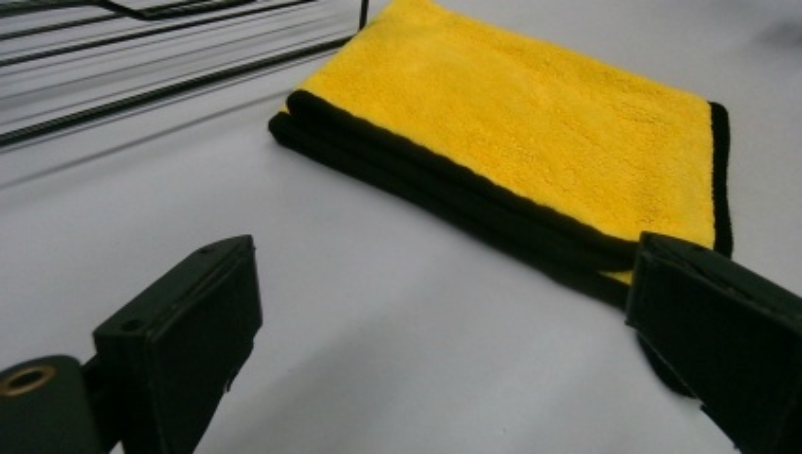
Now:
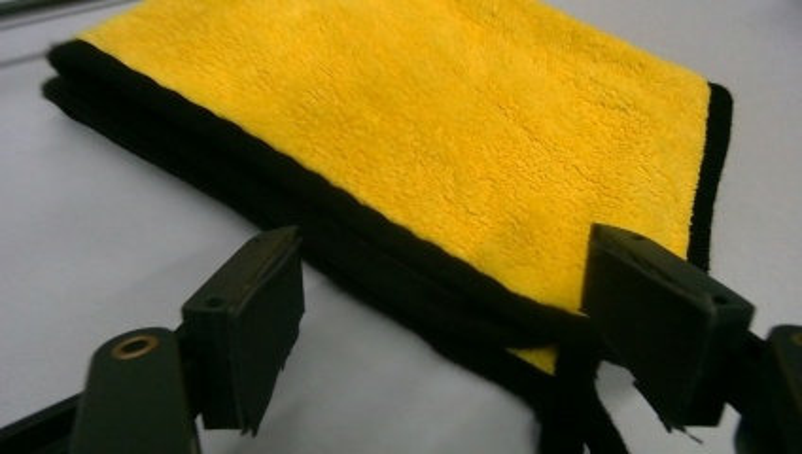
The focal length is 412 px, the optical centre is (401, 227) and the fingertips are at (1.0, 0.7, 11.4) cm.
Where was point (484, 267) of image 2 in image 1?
[583, 221]
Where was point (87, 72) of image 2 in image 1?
[312, 108]
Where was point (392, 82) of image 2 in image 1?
[492, 110]
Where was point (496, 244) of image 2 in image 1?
[586, 208]
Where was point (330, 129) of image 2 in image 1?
[461, 141]
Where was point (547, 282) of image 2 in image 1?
[625, 231]
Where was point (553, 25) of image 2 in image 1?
[590, 68]
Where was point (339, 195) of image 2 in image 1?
[481, 180]
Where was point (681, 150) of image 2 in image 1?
[697, 146]
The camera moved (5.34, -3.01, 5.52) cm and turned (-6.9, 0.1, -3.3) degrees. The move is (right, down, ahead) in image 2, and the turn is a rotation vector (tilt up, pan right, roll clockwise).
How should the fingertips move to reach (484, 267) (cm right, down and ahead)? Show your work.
In image 1: (583, 221)
Lens distortion: small
Corrected for the turn = (583, 221) rotated by (6.9, -0.1, 3.3) degrees = (585, 182)
Parallax in x = 585 - 484 = 101 px
Pixels from centre = 585 - 401 = 184 px
Depth = (focal length * move right - pixels from centre * move ahead) / parallax = (412 * 5.34 - 184 * 5.52) / 101 = (2200.08 - 1015.68) / 101 = 1184.4 / 101 = 11.7 cm
Right of the camera = (x - centre x) * depth / focal length = (484 - 401) * 11.7 / 412 = 2.4 cm
Down from the camera = (y - centre y) * depth / focal length = (267 - 227) * 11.7 / 412 = 1.1 cm
Offset = (right, down, depth) - fingertips = (2.4, 1.1, 11.7) - (1.0, 0.7, 11.4) = (1.4, 0.4, 0.3) cm
Would the fingertips close on that exact spot? yes
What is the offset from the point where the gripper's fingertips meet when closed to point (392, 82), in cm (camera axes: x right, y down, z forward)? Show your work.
In image 1: (492, 110)
Lens distortion: small
Corrected for the turn = (492, 110) rotated by (6.9, -0.1, 3.3) degrees = (503, 60)
Parallax in x = 503 - 392 = 111 px
Pixels from centre = 503 - 401 = 102 px
Depth = (focal length * move right - pixels from centre * move ahead) / parallax = (412 * 5.34 - 102 * 5.52) / 111 = (2200.08 - 563.04) / 111 = 1637.04 / 111 = 14.7 cm
Right of the camera = (x - centre x) * depth / focal length = (392 - 401) * 14.7 / 412 = -0.3 cm
Down from the camera = (y - centre y) * depth / focal length = (82 - 227) * 14.7 / 412 = -5.2 cm
Offset = (right, down, depth) - fingertips = (-0.3, -5.2, 14.7) - (1.0, 0.7, 11.4) = (-1.3, -5.9, 3.3) cm
Would the fingertips close on that exact spot? no
